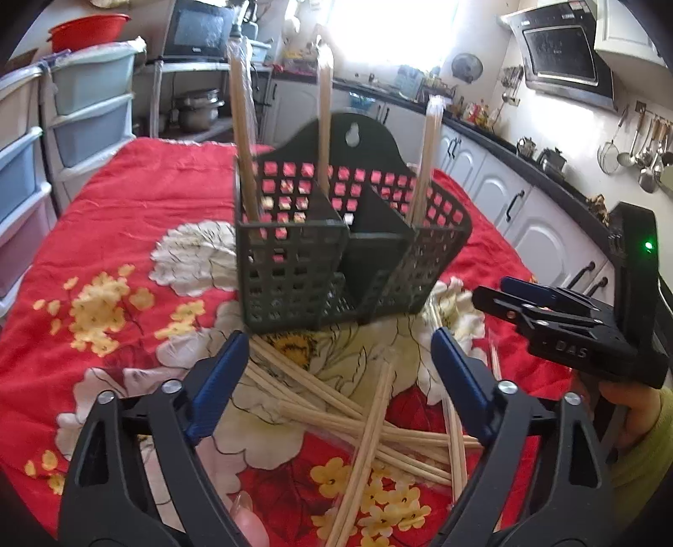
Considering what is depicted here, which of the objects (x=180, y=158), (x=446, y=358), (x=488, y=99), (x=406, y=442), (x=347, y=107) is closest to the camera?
(x=446, y=358)

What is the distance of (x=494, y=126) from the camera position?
5.124 feet

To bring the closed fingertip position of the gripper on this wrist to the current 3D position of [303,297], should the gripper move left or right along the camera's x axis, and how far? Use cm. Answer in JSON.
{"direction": "left", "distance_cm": 2.2}

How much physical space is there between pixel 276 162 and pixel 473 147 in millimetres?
1262

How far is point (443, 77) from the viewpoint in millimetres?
1684

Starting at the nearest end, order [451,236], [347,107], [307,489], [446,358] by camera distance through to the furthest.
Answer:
[446,358]
[307,489]
[451,236]
[347,107]

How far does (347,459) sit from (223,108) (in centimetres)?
182.1

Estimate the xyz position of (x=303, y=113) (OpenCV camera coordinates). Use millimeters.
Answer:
(-232, -1110, 1615)

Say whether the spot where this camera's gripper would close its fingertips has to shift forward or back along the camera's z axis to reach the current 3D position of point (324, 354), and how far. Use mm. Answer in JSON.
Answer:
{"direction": "forward", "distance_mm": 58}

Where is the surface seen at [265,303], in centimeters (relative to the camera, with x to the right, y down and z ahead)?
(-4.8, 2.3, 17.0)

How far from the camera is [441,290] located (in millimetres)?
278

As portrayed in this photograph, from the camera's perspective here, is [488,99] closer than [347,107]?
No

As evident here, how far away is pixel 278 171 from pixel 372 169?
7.9 centimetres

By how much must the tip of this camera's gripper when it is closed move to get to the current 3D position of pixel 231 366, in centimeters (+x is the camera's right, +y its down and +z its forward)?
(-3.8, 0.2, -4.4)

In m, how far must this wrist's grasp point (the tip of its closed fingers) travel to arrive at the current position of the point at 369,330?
0.087

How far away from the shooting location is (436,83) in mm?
1699

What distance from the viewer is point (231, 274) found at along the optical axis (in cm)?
22.9

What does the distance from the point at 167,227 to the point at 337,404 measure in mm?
255

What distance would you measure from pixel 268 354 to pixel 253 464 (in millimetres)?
82

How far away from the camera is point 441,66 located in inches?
64.27

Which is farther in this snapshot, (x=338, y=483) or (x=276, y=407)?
(x=276, y=407)

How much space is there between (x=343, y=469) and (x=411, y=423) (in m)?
0.064

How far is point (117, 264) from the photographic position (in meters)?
0.190

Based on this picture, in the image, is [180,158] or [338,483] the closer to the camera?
[338,483]

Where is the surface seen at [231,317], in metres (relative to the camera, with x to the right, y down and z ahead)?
(-0.085, 0.040, 0.197)

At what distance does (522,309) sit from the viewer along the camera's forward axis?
0.136 meters

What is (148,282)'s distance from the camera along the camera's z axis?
0.193m
